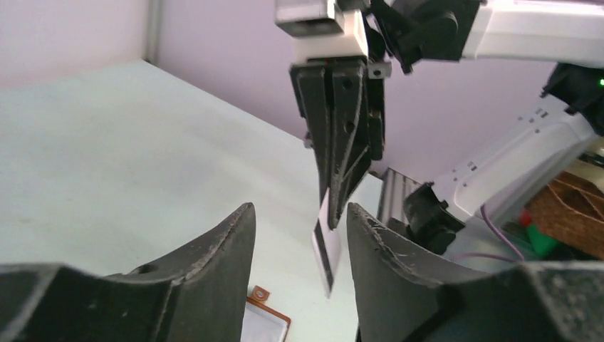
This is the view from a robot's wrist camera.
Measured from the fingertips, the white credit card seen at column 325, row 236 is 10 centimetres away.
